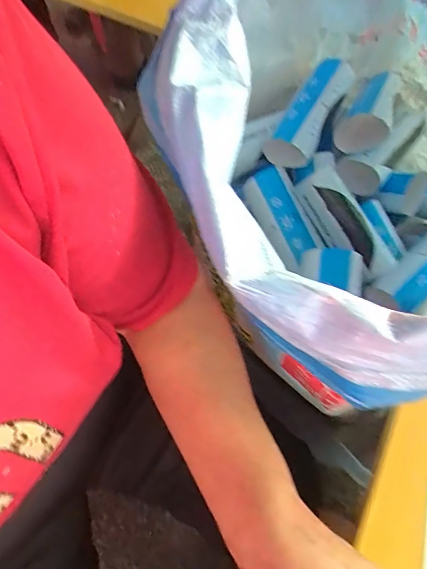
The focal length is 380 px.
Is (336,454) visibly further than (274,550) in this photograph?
Yes

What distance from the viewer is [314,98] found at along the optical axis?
385 mm

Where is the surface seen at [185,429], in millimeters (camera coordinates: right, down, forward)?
(-18, 94, 241)

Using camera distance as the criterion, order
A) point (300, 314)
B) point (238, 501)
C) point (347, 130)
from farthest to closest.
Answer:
point (347, 130) → point (238, 501) → point (300, 314)

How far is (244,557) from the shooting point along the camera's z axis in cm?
20.3

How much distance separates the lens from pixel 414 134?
44.4 cm

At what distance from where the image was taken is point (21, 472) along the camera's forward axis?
0.576 feet

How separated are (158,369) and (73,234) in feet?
0.420

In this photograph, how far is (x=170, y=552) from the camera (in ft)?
2.242

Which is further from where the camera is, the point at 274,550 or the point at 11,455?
the point at 274,550

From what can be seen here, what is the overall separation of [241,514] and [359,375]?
0.106 m

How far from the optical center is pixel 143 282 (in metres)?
0.226

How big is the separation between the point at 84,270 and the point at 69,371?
49mm

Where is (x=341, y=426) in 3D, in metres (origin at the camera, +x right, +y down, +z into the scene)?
(0.181, 0.202, 0.526)

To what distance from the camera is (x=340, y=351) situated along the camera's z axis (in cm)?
16.0

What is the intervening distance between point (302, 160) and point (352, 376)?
0.907ft

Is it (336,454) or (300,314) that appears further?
(336,454)

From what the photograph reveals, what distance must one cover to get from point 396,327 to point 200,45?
0.212m

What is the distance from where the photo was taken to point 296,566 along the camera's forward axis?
0.178 m

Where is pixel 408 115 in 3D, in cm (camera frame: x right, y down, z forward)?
(23.4, -20.2, 46.0)

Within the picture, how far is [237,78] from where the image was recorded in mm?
246

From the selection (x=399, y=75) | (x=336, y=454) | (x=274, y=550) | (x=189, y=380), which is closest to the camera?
(x=274, y=550)

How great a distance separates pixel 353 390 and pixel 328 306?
0.065 m
